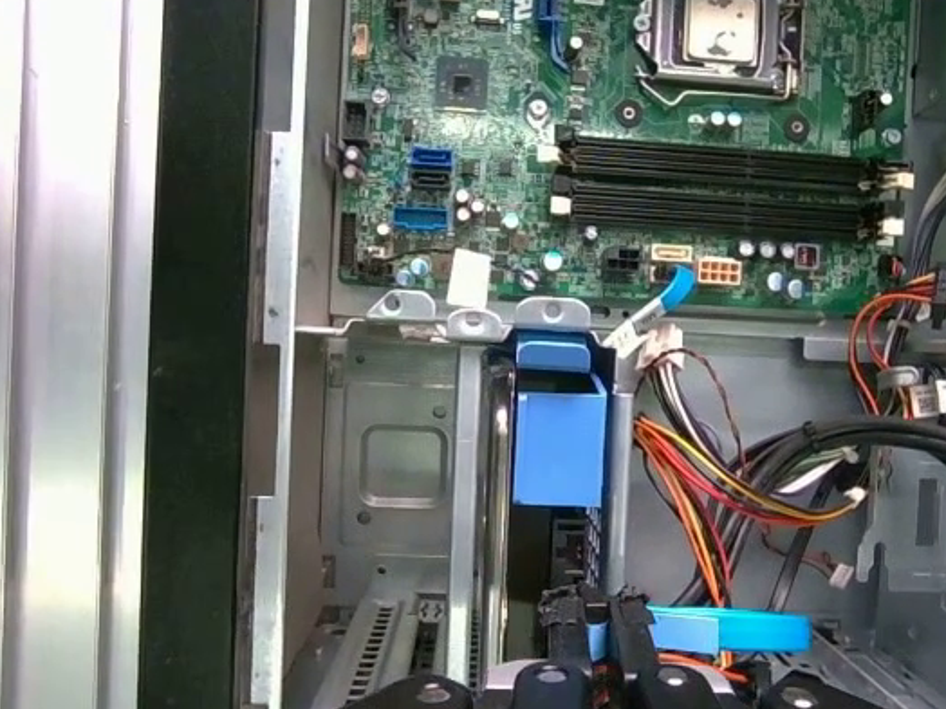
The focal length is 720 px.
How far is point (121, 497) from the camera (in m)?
0.309
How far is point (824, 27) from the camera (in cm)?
31.2
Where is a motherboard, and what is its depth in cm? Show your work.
Pixel: (600, 103)
Endpoints: (342, 110), (905, 115)
Span in the image = sqrt((905 - 342)^2 + (115 - 110)^2) = 563 px
Physical span: about 24.5 cm
Depth = focal length * physical span / span in the image = 720 * 24.5 / 563 = 31.3 cm
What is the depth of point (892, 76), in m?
0.316
